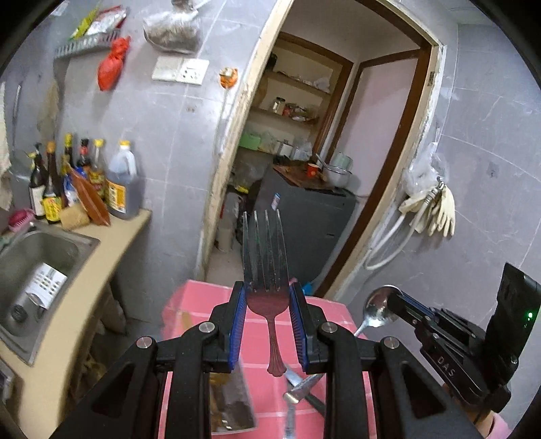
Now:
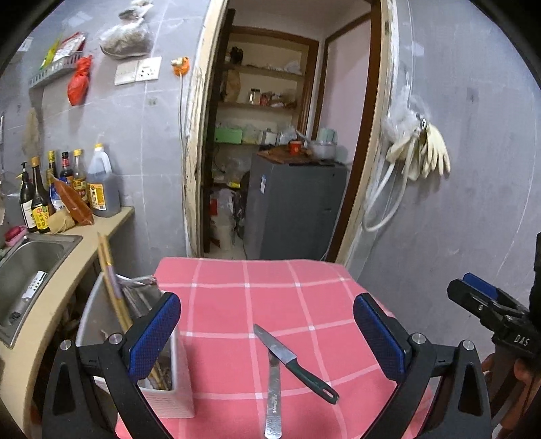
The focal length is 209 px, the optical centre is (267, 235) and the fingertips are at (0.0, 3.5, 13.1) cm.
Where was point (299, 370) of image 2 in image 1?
[310, 397]
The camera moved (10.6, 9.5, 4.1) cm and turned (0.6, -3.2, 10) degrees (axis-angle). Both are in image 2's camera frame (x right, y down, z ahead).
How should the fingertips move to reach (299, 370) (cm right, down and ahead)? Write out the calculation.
In image 1: (310, 397)
Lens distortion: too large to triangulate
Estimated depth ≈ 26.0 cm
Right of the camera ≈ 4.8 cm
Down from the camera ≈ 20.0 cm
From the fingertips = (right, down, depth) - fingertips = (4.8, 20.0, 26.0) - (0.0, 3.5, 13.1) = (4.8, 16.5, 12.9) cm
Would closing now pinch that exact spot? no
